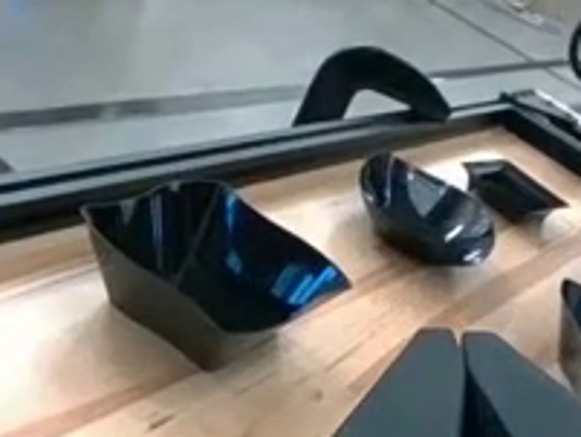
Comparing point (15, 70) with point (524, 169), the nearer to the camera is point (524, 169).
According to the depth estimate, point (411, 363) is 9.4 cm from the camera.
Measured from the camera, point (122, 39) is 305.3 cm away.
